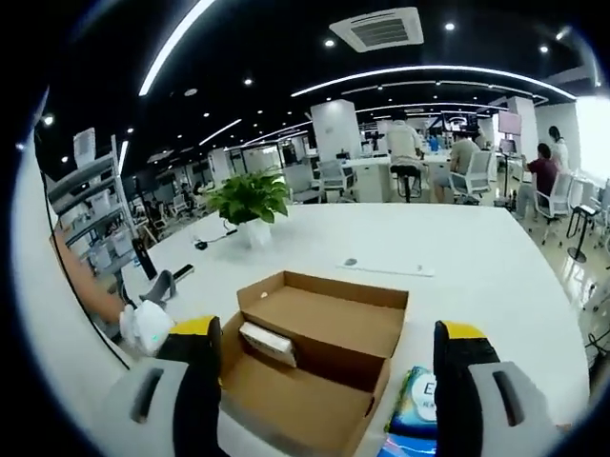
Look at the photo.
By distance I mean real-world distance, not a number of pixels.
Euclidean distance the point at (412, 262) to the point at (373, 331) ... 32.1 centimeters.
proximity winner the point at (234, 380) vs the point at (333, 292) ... The point at (234, 380).
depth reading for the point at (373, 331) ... 29.0 centimeters.
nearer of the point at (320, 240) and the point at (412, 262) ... The point at (412, 262).
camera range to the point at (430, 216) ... 80.6 centimeters.
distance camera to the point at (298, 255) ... 71.2 centimeters.
